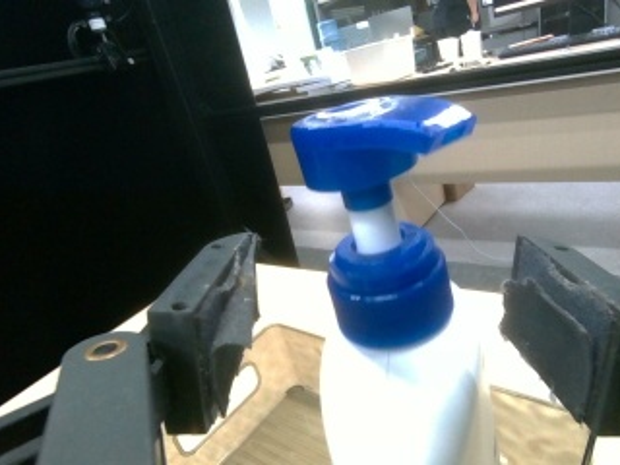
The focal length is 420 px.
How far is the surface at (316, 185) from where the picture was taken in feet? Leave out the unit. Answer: 0.4
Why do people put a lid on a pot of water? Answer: A lid traps heat and steam, so the water boils faster.
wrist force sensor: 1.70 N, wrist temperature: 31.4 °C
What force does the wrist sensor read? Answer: 1.70 N
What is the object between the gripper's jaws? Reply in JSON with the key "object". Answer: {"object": "white pump bottle with a blue top"}
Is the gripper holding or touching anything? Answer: No, its open jaws are on either side of a bottle but don't appear to be touching it.
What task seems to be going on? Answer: Grasping a pump bottle
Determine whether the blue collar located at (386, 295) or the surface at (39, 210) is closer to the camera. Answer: blue collar located at (386, 295)
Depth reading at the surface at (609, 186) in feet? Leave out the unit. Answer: 6.1
